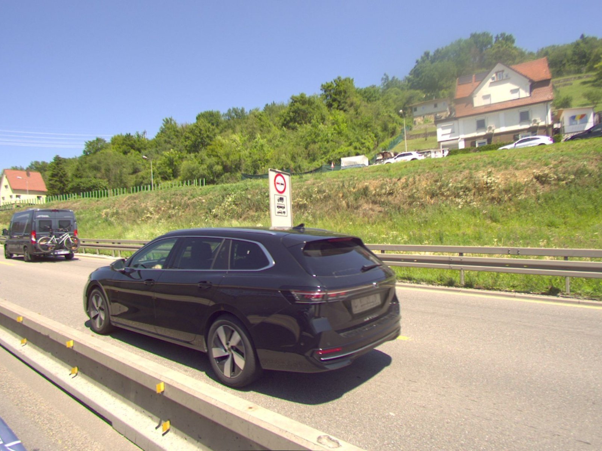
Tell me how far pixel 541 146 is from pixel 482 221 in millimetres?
11773

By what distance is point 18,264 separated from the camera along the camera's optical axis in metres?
17.0

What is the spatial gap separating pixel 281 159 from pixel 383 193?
32.2m

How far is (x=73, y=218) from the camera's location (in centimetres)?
1722

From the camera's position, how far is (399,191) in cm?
2923

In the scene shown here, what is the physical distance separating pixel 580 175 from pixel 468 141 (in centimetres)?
2673

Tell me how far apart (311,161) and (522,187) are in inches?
1522

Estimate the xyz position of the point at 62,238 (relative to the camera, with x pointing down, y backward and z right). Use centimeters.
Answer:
(56, -1620, -1066)

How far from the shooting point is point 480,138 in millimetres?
48542

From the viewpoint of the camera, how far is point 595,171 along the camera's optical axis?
23.8 metres

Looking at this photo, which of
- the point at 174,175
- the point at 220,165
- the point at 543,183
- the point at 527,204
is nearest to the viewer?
the point at 527,204

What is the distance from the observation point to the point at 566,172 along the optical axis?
82.2 ft

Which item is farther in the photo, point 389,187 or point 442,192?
point 389,187

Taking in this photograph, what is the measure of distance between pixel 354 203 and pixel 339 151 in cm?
3164

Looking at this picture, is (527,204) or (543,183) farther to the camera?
(543,183)

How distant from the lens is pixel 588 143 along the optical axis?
28.0 m

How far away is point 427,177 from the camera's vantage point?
98.7 ft

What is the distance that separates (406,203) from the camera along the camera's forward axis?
28128 mm

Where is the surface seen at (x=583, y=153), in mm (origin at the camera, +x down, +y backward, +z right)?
(-4806, -26788, 19266)

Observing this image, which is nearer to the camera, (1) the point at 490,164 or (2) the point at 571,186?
(2) the point at 571,186

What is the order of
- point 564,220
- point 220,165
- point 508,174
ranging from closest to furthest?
point 564,220 < point 508,174 < point 220,165

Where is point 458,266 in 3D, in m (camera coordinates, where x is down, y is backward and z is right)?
(0.30, -2.92, 1.18)

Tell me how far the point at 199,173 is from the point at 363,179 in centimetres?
3555
